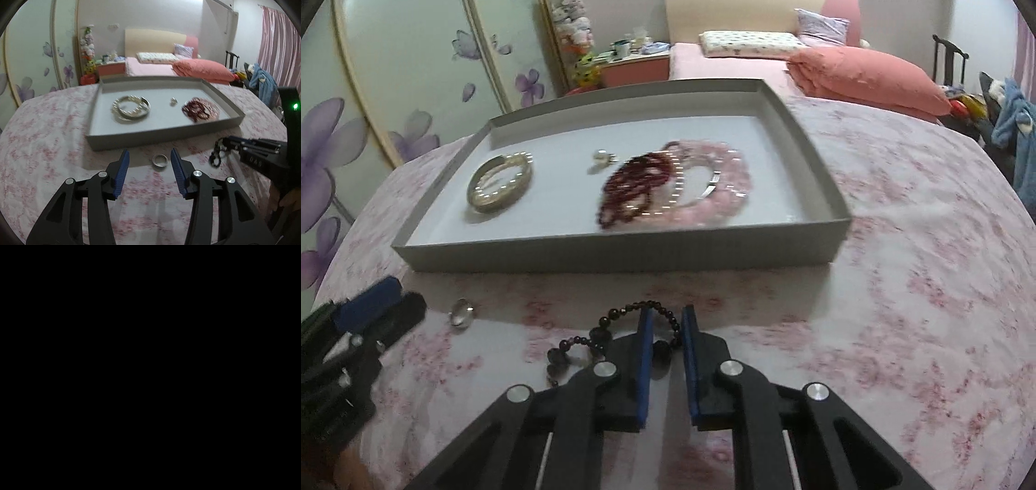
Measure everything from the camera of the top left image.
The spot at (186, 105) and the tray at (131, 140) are 15 centimetres apart.
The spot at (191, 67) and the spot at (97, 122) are 115 centimetres apart.
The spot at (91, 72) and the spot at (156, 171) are 205 centimetres apart.
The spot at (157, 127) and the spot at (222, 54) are 320 centimetres apart.
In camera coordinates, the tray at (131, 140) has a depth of 16 centimetres.
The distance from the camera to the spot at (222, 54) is 216 centimetres.
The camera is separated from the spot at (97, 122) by 20 centimetres.
